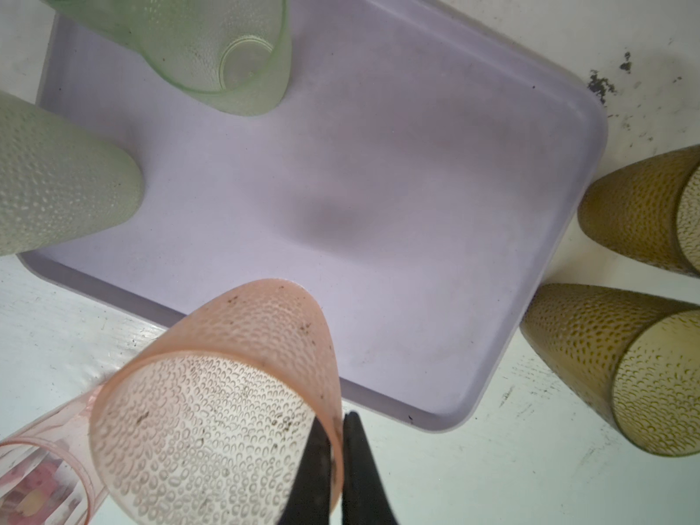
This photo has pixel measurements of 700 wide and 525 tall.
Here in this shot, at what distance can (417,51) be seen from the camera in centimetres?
20.8

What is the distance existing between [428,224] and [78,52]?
275mm

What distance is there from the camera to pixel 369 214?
22.5cm

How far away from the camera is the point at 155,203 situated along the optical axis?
21.5 cm

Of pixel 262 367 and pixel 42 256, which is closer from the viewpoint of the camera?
pixel 262 367

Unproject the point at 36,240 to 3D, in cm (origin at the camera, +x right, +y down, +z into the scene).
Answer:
(-16.0, -1.1, 14.3)

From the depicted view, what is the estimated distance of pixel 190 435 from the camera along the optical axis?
11.3 centimetres

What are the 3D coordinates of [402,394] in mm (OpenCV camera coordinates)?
(44, 105, 254)

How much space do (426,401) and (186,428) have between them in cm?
19.9

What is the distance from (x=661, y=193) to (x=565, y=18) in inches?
5.32

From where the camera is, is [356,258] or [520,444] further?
[520,444]

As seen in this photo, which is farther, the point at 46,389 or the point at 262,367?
the point at 46,389

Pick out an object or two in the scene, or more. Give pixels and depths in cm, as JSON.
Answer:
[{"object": "dotted pink tumbler", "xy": [214, 409], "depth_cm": 12.6}, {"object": "tray", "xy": [372, 228], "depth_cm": 22.7}]

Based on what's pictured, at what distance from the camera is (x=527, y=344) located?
10.01 inches

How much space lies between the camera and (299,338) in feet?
0.313

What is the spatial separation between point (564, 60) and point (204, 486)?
31.8 centimetres

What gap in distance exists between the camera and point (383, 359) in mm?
247

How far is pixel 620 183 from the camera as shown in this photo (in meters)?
0.200
